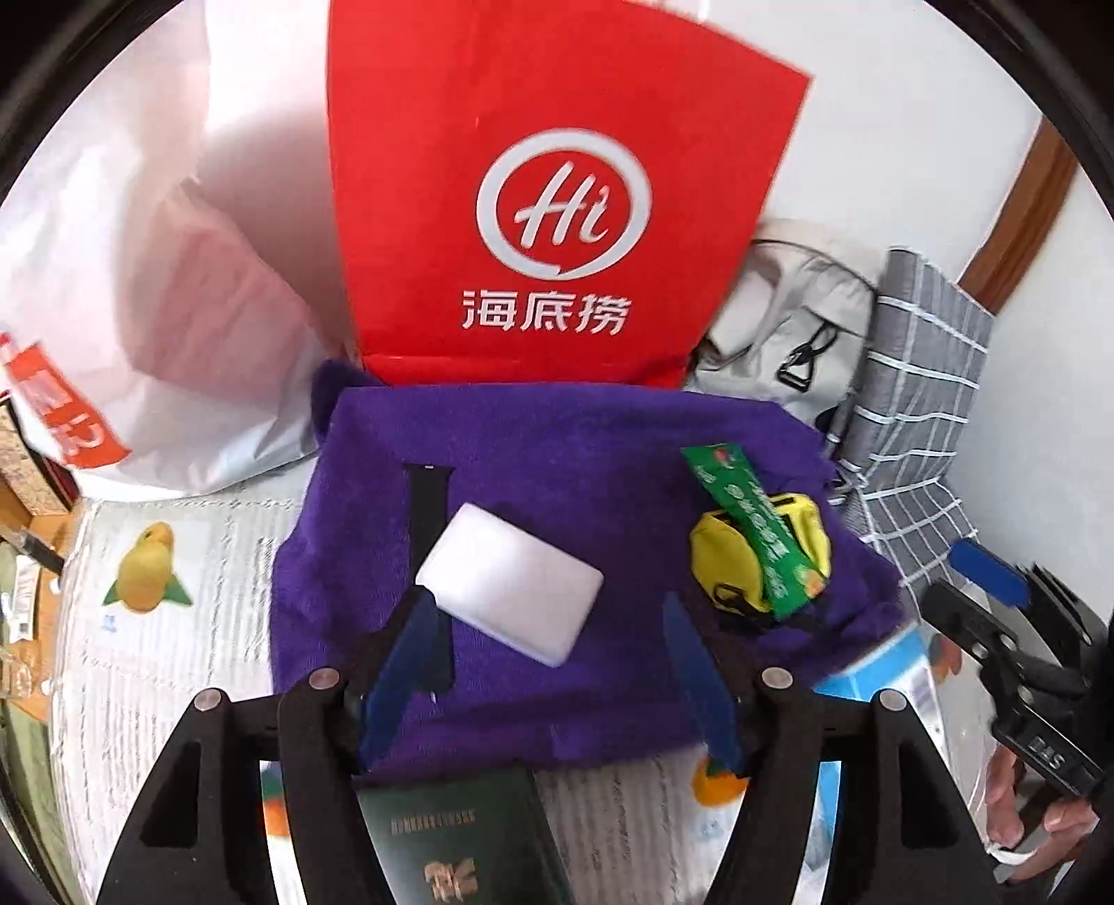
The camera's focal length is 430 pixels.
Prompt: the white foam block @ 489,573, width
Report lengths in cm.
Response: 5.2 cm

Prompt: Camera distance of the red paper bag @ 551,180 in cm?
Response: 16.3 cm

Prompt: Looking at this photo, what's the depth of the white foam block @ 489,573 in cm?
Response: 19.7 cm

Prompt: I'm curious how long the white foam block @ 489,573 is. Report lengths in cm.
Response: 8.0 cm

